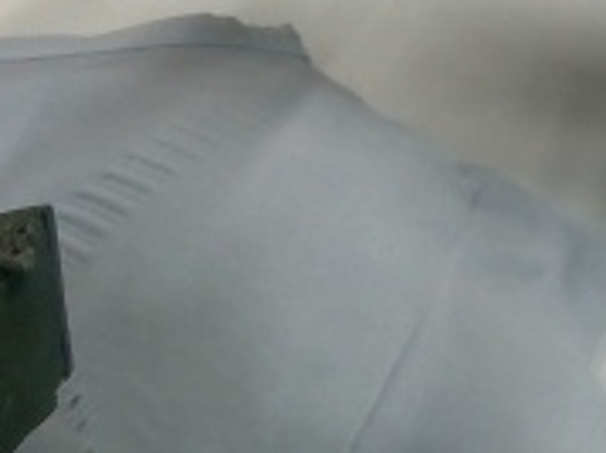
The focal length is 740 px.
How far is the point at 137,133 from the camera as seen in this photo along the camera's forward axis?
0.194 metres

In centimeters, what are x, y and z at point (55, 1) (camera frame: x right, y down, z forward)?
(-10.0, -9.2, 30.5)

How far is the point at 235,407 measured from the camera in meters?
0.170

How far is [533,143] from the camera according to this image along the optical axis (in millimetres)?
283

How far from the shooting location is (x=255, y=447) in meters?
0.168

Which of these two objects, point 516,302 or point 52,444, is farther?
point 516,302

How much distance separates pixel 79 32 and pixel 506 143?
0.174m

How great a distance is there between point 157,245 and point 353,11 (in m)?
0.184

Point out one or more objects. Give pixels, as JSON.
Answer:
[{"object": "garment", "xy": [319, 312]}]

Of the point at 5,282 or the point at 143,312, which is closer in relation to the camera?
the point at 5,282

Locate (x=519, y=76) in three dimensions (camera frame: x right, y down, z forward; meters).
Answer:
(0.093, -0.065, 0.308)

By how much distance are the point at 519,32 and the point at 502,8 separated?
17 millimetres

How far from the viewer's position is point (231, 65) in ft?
0.726

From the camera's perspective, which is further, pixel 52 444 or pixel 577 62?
pixel 577 62

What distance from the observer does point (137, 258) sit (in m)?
0.177

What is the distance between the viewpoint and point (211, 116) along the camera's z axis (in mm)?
204

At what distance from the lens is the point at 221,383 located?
0.171 metres

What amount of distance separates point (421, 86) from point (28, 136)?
0.528ft
